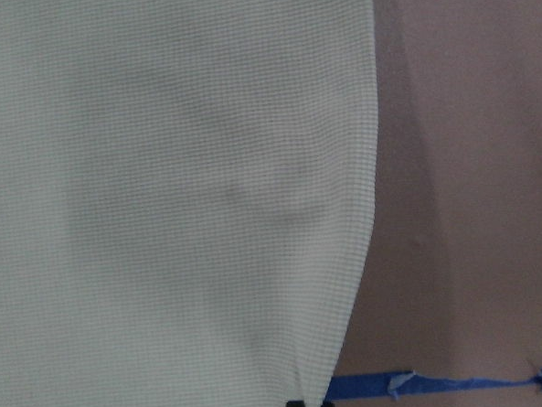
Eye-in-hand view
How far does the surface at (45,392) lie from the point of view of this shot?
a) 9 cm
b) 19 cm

b

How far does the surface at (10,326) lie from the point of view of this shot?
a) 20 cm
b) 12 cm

a

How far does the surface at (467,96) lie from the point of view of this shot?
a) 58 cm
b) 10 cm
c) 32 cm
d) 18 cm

d

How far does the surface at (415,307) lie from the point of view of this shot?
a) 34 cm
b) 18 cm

b

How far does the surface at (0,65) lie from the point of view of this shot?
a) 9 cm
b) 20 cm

b

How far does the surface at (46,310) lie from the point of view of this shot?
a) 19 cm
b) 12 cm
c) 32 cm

a

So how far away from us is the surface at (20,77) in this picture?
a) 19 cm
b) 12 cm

a

